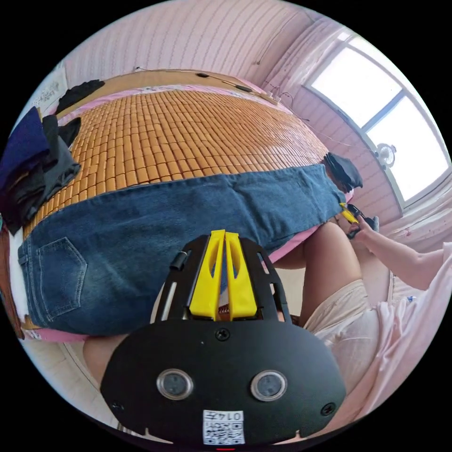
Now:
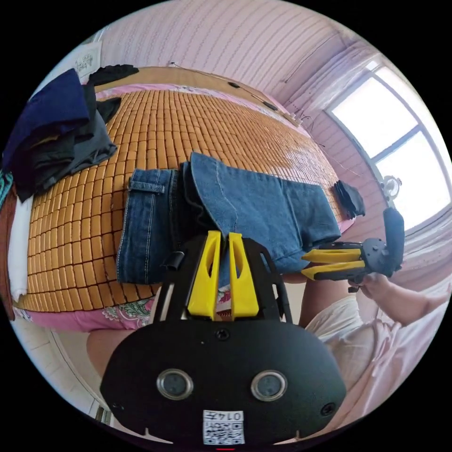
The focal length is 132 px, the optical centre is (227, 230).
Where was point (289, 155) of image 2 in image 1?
[267, 133]
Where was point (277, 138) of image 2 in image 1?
[251, 118]
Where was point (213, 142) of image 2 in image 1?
[174, 134]
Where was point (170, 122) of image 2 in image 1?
[129, 126]
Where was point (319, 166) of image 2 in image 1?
[305, 141]
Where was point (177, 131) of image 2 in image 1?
[135, 133]
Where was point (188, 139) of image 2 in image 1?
[146, 137]
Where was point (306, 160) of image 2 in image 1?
[289, 136]
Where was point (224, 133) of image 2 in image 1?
[187, 123]
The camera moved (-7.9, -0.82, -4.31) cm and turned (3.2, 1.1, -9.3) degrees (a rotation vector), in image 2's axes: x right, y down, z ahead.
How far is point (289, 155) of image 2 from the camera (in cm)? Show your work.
In image 1: (267, 133)
Lens distortion: too large to triangulate
Estimated depth ≈ 62.9 cm
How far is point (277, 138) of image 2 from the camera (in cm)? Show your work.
In image 1: (251, 118)
Lens distortion: too large to triangulate
Estimated depth ≈ 65.1 cm
